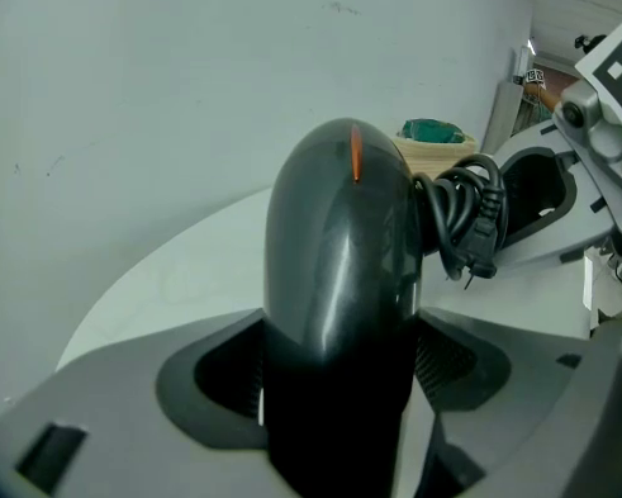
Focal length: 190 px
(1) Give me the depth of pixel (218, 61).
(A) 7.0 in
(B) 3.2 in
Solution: (A)
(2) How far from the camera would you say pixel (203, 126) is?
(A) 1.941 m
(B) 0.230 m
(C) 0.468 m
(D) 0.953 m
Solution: (B)
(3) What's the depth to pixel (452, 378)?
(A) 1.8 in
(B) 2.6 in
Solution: (B)
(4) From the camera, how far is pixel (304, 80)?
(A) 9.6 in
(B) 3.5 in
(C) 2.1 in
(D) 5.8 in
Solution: (A)
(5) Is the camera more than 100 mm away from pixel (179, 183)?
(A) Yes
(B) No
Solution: (A)
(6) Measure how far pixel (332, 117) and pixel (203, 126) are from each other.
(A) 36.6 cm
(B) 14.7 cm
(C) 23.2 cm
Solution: (C)
